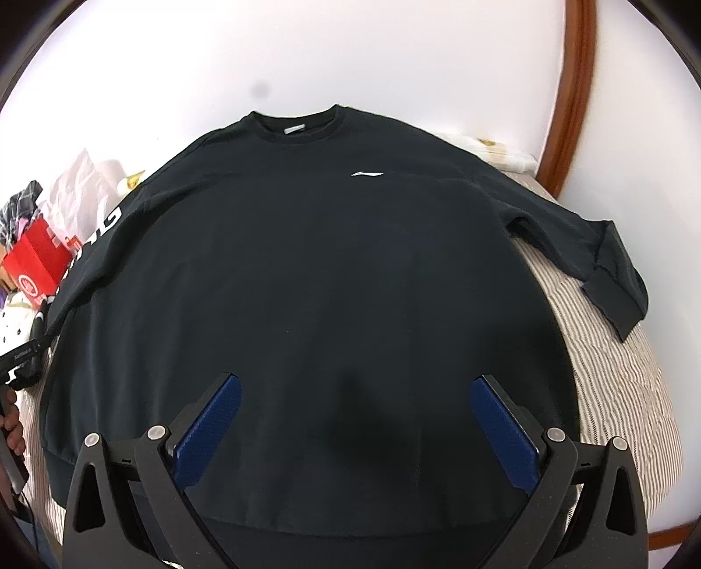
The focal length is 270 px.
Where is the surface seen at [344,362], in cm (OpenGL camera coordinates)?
(-0.6, -4.7, -19.1)

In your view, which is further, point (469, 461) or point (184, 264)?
point (184, 264)

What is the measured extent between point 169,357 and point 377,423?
185 millimetres

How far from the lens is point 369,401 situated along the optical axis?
17.3 centimetres

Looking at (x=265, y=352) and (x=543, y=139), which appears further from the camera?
(x=543, y=139)

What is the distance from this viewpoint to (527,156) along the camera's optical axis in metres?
0.453

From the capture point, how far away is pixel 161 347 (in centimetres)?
20.3

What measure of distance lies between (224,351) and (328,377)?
0.091 m

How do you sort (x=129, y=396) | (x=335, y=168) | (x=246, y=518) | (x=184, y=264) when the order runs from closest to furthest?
1. (x=246, y=518)
2. (x=129, y=396)
3. (x=184, y=264)
4. (x=335, y=168)

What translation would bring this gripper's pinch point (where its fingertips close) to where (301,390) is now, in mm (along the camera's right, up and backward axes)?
(-38, -29, -50)

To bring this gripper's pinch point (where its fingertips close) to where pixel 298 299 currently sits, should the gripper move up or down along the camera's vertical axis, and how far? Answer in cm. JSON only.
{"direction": "up", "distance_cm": 3.4}

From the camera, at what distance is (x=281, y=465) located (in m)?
0.144

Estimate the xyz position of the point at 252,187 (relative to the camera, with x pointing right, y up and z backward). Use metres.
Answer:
(-0.147, 0.159, -0.353)

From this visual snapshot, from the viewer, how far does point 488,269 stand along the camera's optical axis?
0.769 ft

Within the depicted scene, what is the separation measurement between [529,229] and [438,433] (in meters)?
0.266

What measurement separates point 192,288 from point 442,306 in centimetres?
24.3

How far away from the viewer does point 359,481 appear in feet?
0.449

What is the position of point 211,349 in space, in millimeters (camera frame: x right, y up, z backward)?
(-119, -45, -204)

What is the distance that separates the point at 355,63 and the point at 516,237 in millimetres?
396

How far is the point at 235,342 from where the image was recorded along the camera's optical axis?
0.208 metres

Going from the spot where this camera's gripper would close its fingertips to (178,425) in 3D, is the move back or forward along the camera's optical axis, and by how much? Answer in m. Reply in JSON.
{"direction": "back", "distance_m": 0.061}

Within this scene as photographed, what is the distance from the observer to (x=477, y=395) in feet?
0.336

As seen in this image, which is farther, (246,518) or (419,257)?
(419,257)

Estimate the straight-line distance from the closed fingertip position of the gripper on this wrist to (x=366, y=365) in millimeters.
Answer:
62

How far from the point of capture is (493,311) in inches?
8.31

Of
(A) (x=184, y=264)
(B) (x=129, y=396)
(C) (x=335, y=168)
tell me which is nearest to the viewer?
(B) (x=129, y=396)

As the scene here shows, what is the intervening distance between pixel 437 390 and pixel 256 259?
20.7cm
